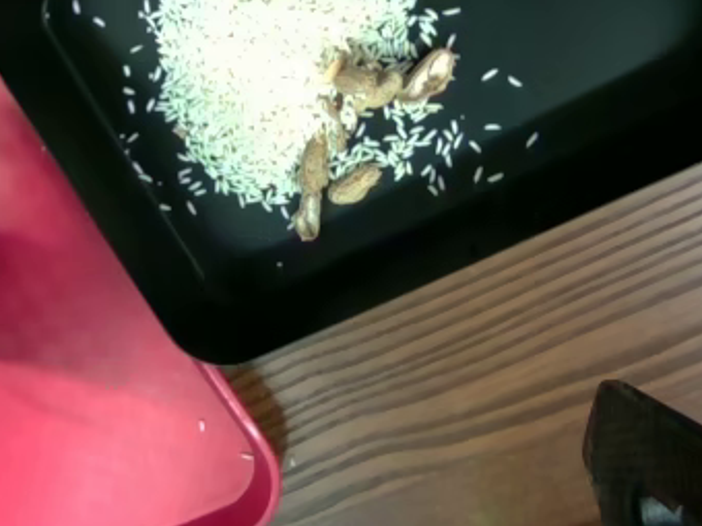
Relative to the jaws and in their own frame, the red tray @ (x=108, y=446) is 8.4 centimeters to the left, 21.3 centimeters down and 19.0 centimeters forward.
Relative to the jaws and in their own frame, the black tray @ (x=667, y=31) is 15.7 centimeters to the right, 1.1 centimeters up and 18.9 centimeters forward.
